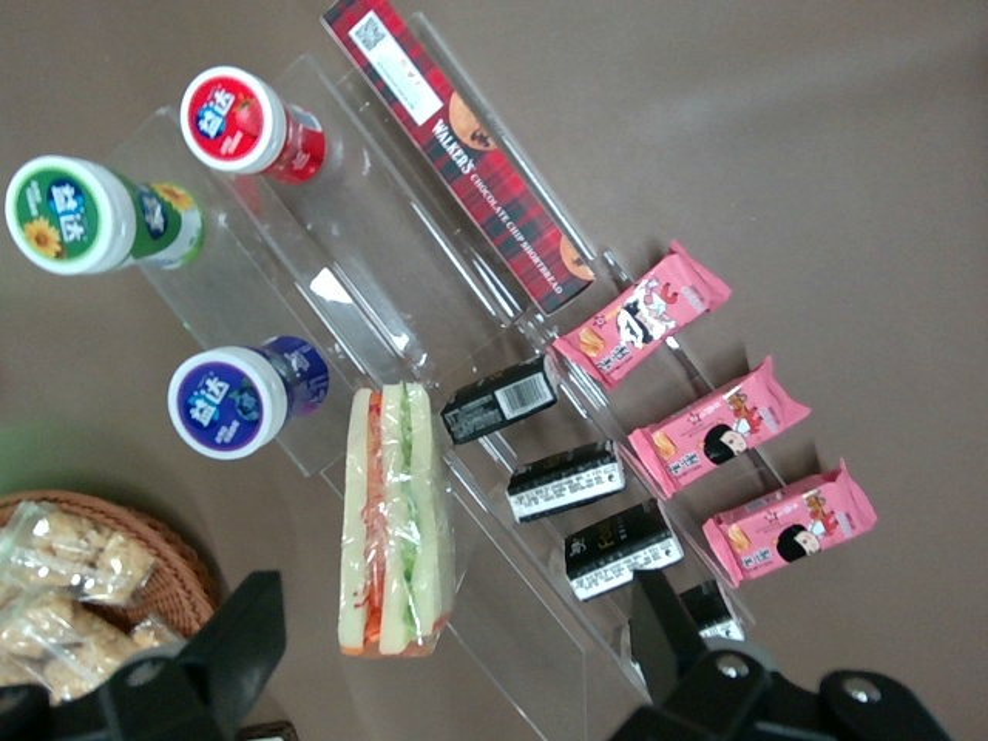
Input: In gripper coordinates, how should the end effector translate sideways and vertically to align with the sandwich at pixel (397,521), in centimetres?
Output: 4.4 centimeters to the left, 4.3 centimeters down
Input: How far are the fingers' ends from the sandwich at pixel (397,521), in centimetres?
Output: Around 15.9 centimeters
